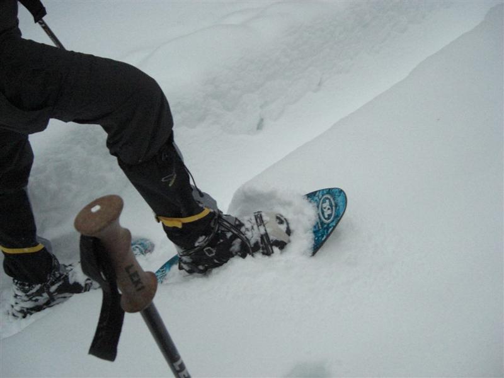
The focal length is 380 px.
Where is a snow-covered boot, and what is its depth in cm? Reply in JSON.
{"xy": [223, 237], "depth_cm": 87.7}
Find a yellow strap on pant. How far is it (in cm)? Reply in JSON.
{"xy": [182, 220], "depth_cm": 82.6}
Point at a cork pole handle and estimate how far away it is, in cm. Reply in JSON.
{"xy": [118, 251], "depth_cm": 44.8}
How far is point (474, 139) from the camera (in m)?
0.992
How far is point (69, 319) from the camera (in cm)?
80.5
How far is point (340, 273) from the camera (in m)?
0.771
